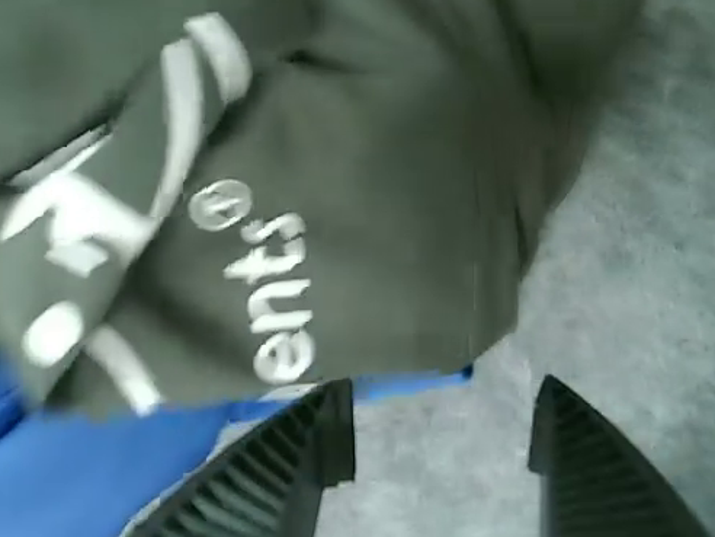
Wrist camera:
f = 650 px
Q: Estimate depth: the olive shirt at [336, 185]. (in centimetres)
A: Roughly 17.3 cm.
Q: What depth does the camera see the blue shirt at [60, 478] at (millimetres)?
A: The blue shirt at [60, 478] sits about 173 mm away.
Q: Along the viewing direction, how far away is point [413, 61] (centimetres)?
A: 17.1 cm.
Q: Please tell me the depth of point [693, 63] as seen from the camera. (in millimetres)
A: The depth is 195 mm.
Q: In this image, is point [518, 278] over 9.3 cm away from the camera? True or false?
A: True
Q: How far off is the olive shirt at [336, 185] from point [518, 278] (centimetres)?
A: Roughly 5.9 cm in a straight line.
